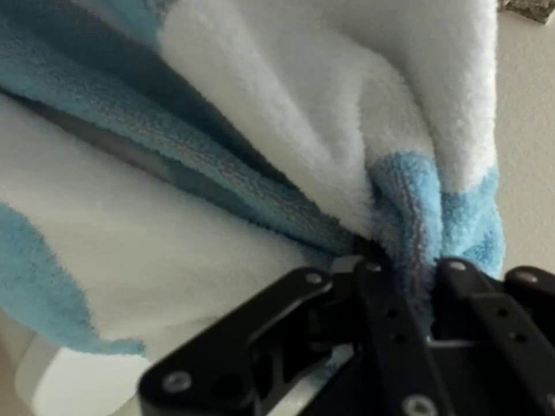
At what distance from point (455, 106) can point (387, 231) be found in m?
0.04

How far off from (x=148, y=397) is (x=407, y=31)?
0.11 metres

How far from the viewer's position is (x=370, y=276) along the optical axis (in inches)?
4.69

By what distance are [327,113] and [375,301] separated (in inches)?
2.27

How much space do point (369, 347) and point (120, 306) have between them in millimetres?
111

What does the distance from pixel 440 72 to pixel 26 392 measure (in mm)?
544

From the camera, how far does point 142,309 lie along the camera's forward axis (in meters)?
0.16

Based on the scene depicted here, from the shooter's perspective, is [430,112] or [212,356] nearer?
[212,356]

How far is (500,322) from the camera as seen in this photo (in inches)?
3.54

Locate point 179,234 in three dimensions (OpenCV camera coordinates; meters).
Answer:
(-0.034, 0.010, 0.154)

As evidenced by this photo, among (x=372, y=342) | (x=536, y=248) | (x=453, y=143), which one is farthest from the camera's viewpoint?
(x=536, y=248)

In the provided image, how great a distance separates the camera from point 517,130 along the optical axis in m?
0.65

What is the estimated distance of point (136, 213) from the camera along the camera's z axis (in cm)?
15.4

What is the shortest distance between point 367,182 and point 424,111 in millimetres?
28

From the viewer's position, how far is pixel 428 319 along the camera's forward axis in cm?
13.2

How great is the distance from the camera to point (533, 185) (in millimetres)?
614

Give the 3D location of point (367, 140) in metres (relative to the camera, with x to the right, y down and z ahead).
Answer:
(0.028, -0.021, 0.129)

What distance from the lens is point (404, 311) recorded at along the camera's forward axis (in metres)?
0.10

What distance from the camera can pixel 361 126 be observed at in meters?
0.13

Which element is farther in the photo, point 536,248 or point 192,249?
point 536,248

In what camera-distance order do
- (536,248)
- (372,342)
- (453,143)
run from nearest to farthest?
1. (372,342)
2. (453,143)
3. (536,248)

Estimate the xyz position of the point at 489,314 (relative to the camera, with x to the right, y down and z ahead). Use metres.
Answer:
(0.049, 0.024, 0.093)
